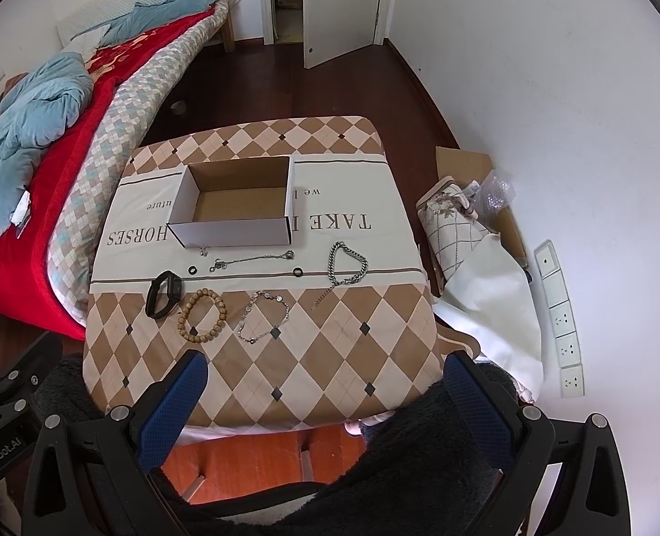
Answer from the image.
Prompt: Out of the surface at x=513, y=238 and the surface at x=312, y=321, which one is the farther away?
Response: The surface at x=513, y=238.

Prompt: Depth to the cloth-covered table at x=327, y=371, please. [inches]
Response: Approx. 13.9 inches.

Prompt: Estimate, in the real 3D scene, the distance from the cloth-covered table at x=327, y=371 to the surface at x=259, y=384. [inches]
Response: Approx. 3.7 inches.

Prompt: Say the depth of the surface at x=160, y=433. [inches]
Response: Approx. 2.5 inches.

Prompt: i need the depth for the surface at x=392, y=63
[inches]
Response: Approx. 62.8 inches.

